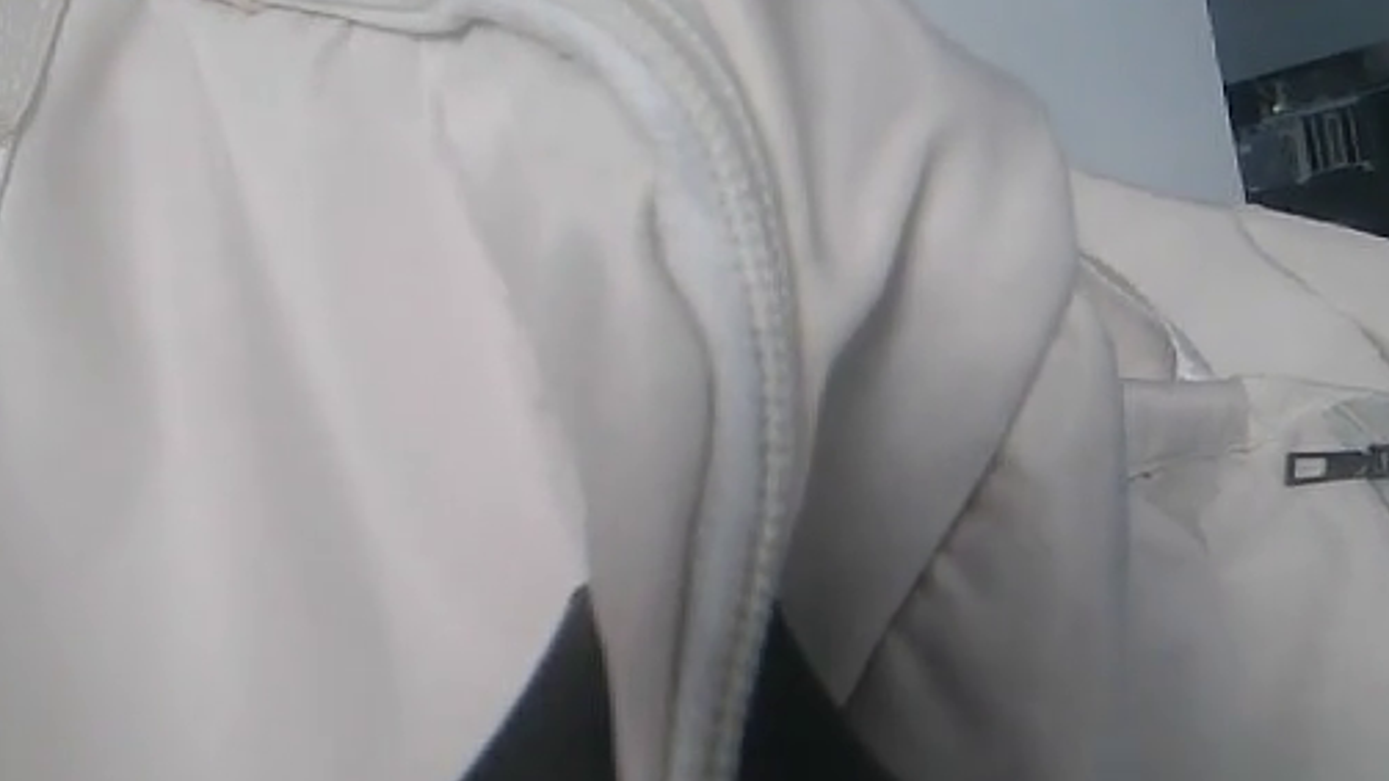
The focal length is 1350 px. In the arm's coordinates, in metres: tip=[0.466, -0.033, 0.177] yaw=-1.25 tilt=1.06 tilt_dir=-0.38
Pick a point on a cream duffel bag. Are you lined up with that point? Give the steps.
Cream duffel bag: at (327, 412)
Where the gripper would land, going straight down: (72, 740)
Error right in the picture ≈ 0.030 m
Error up in the picture ≈ 0.051 m
Picture right, in the arm's axes = (cos(yaw), sin(yaw)) = (cos(-1.25), sin(-1.25)) = (0.315, -0.949)
Picture up, in the arm's axes = (-sin(yaw), cos(yaw)) = (0.949, 0.315)
Move = error right · picture right + error up · picture up = 0.030 · (0.315, -0.949) + 0.051 · (0.949, 0.315) = (0.058, -0.012) m
New position = tip + move = (0.466, -0.033) + (0.058, -0.012) = (0.524, -0.045) m
Distance to move = √(0.058² + (-0.012)²) = 0.059 m
Lined up (within 0.02 m)? 0.059 ≥ 0.02, so no
